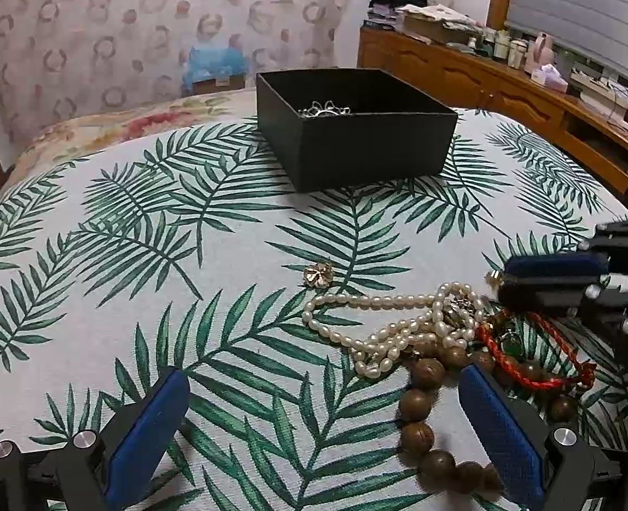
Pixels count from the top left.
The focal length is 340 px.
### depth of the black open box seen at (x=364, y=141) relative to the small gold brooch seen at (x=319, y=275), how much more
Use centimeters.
4.1 cm.

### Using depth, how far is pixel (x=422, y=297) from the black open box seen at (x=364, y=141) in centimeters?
11.2 cm.

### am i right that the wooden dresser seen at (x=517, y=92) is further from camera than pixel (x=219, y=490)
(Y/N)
Y.

